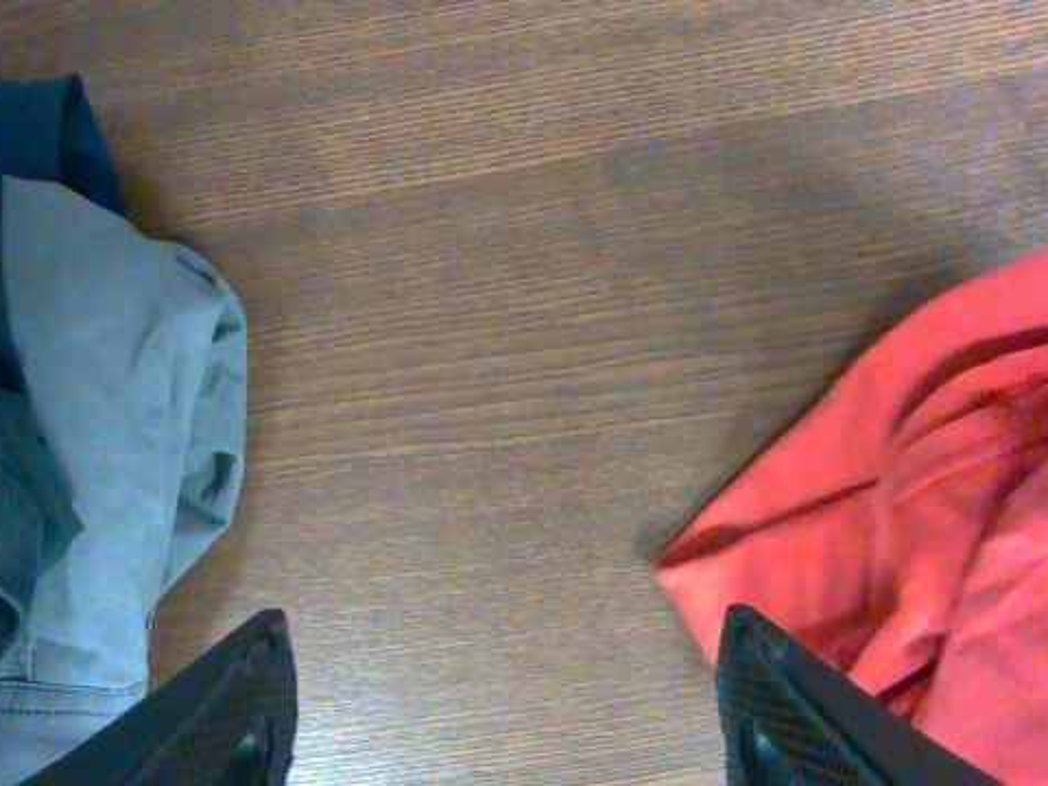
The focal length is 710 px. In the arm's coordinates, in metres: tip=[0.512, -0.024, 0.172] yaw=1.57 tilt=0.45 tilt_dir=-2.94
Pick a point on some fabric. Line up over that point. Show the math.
Fabric: at (957, 533)
Where the gripper would land: (553, 477)
Error right in the picture ≈ 0.125 m
Error up in the picture ≈ -0.009 m
Picture right, in the arm's axes = (cos(yaw), sin(yaw)) = (cos(1.57), sin(1.57)) = (0.001, 1.000)
Picture up, in the arm's axes = (-sin(yaw), cos(yaw)) = (-1.000, 0.001)
Move = error right × picture right + error up × picture up = 0.125 × (0.001, 1.000) + (-0.009) × (-1.000, 0.001) = (0.009, 0.125) m
Target = tip + move = (0.512, -0.024) + (0.009, 0.125) = (0.521, 0.101) m
Distance to move = √(0.009² + 0.125²) = 0.125 m
Already lined up (within 0.02 m)? 0.125 ≥ 0.02, so no
